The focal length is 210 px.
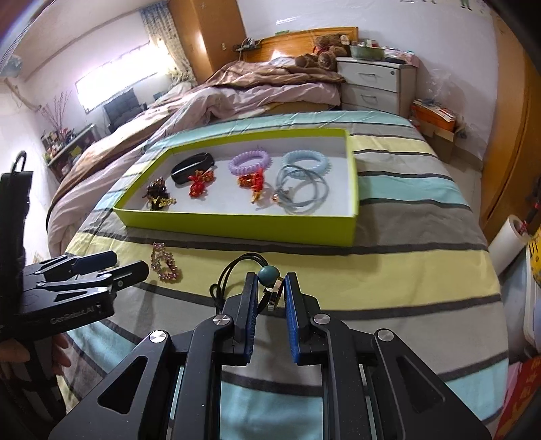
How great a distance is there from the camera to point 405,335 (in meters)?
0.097

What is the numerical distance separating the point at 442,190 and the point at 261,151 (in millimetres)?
227

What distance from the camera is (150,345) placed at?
0.193 feet

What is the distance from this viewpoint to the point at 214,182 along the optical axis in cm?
24.5

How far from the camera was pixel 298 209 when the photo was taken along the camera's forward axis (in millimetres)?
187

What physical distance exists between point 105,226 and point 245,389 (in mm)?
294

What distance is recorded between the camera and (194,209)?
0.220 meters

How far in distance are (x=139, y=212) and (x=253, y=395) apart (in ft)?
0.652

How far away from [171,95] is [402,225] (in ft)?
9.065

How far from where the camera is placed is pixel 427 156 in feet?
0.683

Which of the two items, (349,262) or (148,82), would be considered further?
(148,82)

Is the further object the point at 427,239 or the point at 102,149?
the point at 102,149

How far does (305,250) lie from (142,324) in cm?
15.1

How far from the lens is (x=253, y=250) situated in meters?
0.169

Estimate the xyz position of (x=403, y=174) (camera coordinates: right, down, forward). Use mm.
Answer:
(152, -60, 194)

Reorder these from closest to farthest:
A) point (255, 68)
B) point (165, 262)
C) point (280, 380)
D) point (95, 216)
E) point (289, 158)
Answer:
1. point (280, 380)
2. point (165, 262)
3. point (289, 158)
4. point (95, 216)
5. point (255, 68)

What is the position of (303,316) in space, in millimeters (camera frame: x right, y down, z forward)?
(14, 37, 79)

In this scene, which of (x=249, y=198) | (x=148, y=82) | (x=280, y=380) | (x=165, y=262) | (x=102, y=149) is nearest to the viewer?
(x=280, y=380)

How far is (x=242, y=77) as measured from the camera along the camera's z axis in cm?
102.3

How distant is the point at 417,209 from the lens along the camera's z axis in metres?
0.158

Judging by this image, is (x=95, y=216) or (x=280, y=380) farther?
(x=95, y=216)

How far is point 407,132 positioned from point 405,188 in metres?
0.161

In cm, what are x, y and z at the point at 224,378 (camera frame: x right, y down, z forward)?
(-2.8, 9.5, 10.3)
